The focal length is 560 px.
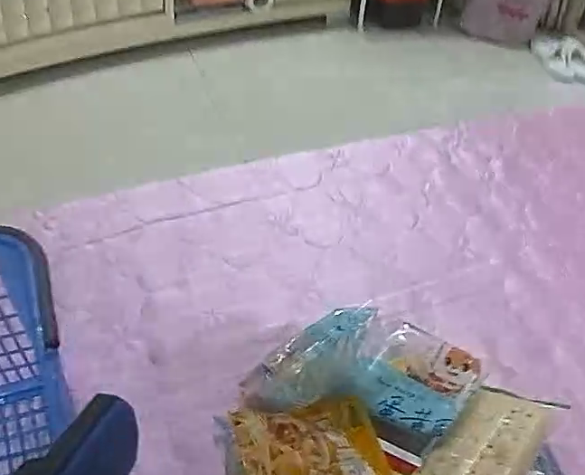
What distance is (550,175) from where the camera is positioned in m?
0.506

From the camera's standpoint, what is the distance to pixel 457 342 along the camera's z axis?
0.368 meters

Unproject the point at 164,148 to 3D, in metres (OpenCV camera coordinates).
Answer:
(-0.289, -0.195, 1.210)

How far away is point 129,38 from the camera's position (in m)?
1.458

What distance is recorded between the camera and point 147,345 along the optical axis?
36.0 centimetres

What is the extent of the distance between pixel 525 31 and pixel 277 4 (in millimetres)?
820

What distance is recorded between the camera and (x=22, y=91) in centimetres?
136.8

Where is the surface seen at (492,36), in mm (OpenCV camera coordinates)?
(641, -664, 1654)

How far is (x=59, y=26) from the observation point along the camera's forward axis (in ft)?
4.440

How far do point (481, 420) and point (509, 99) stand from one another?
1347 mm

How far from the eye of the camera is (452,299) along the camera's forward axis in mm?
395

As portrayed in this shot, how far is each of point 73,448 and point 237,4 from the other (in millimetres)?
1610

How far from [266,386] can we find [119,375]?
114 millimetres

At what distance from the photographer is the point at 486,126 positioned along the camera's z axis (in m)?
0.557

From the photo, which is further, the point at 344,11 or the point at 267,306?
the point at 344,11

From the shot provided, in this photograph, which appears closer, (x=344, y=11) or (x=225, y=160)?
(x=225, y=160)

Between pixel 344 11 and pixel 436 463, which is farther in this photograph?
pixel 344 11
